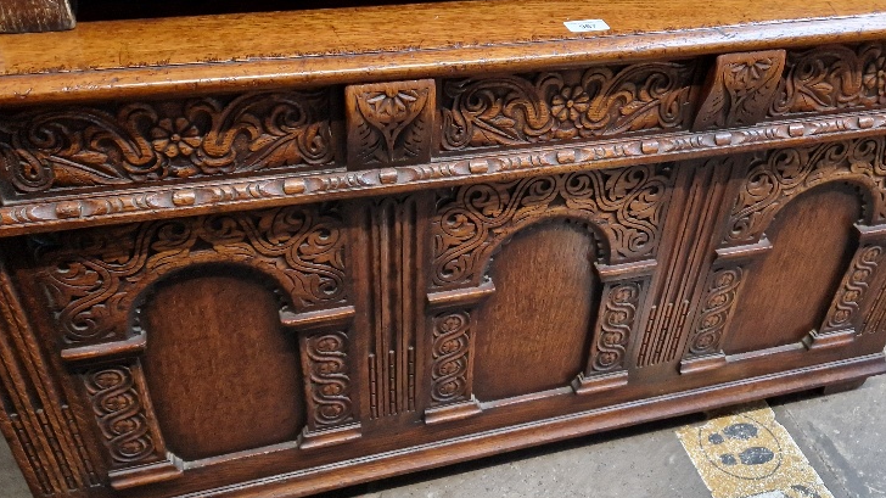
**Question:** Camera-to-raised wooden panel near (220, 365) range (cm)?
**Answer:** 114.7 cm

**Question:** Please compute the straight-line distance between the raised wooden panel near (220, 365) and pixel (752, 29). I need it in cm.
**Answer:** 60.3 cm

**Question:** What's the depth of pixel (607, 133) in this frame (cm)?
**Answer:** 109.0 cm

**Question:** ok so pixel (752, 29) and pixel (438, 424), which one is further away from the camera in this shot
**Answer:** pixel (438, 424)

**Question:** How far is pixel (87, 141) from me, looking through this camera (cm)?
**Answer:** 94.4 cm

